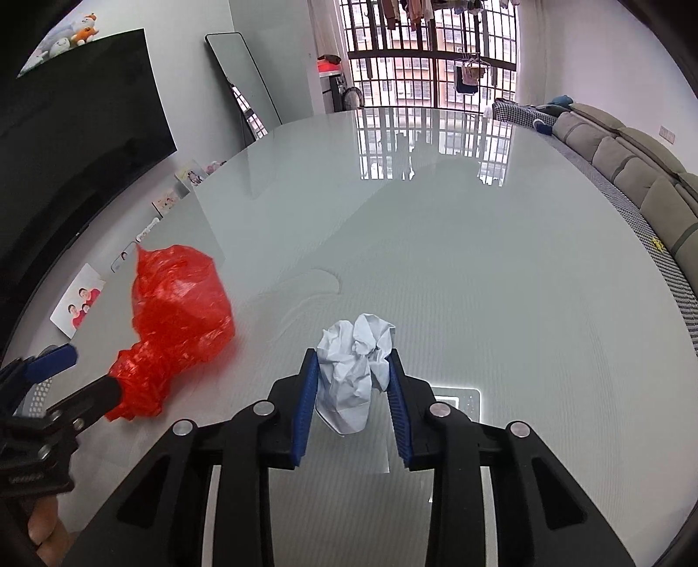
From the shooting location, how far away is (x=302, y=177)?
0.386 metres

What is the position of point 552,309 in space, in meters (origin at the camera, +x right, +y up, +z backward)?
(0.168, -0.010, -0.176)

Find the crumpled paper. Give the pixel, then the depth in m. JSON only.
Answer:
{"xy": [356, 371], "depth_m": 0.105}

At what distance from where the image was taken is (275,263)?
0.251 m

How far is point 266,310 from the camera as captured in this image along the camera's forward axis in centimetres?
21.3

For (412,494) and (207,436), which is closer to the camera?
(207,436)

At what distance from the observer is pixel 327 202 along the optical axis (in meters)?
0.318

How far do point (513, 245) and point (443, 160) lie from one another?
23.3cm

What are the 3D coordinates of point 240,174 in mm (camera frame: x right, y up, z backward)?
(-212, 240, -451)

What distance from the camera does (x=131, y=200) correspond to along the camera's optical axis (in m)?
0.900

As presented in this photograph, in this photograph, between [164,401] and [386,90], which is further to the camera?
[386,90]

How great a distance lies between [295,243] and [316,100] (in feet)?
7.225

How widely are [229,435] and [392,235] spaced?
23.3cm

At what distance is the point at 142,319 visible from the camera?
0.465 ft

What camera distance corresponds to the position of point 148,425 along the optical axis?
0.148 metres

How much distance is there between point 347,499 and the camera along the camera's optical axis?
11.6 centimetres

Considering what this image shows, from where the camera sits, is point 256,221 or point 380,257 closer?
point 380,257

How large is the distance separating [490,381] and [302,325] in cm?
13.9
